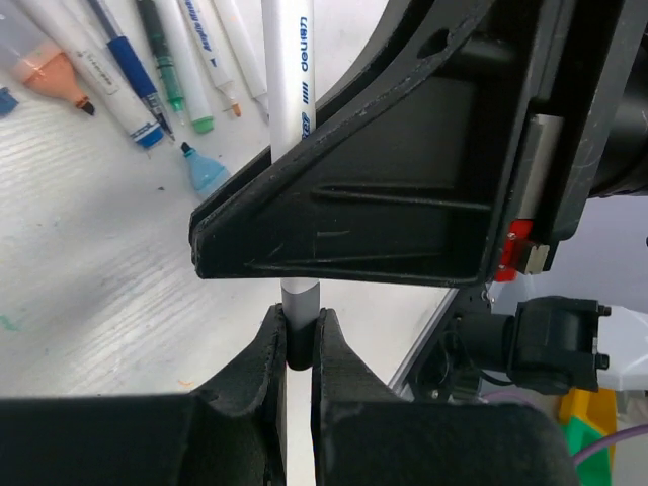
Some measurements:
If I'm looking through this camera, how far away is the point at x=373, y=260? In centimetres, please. 11.2 cm
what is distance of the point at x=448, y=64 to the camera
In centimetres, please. 9.2 cm
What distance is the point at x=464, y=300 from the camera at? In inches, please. 18.6 in
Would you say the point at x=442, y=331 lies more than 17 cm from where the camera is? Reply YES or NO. YES
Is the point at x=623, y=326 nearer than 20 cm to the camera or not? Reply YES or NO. NO
